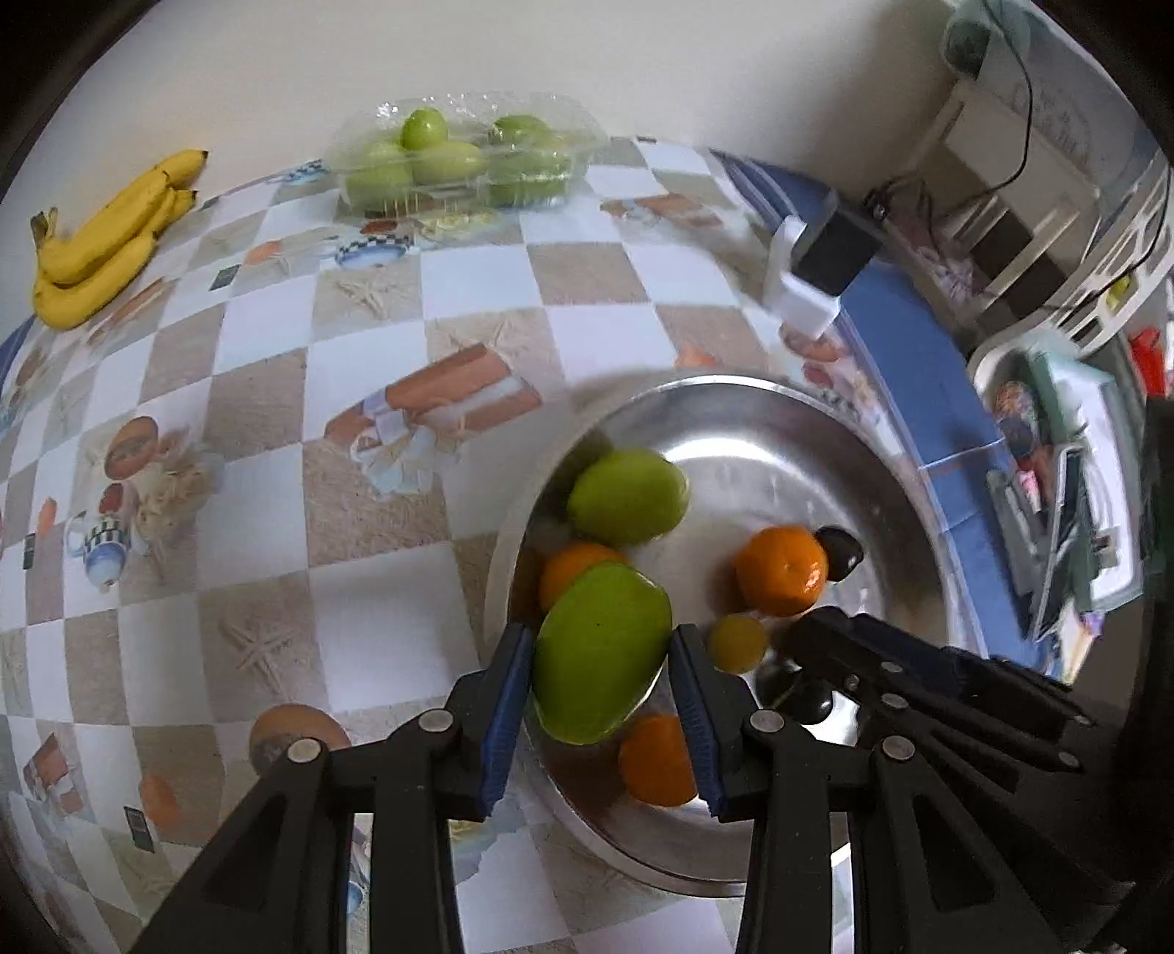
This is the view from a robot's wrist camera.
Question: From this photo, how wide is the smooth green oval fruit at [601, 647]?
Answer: Approx. 0.033 meters.

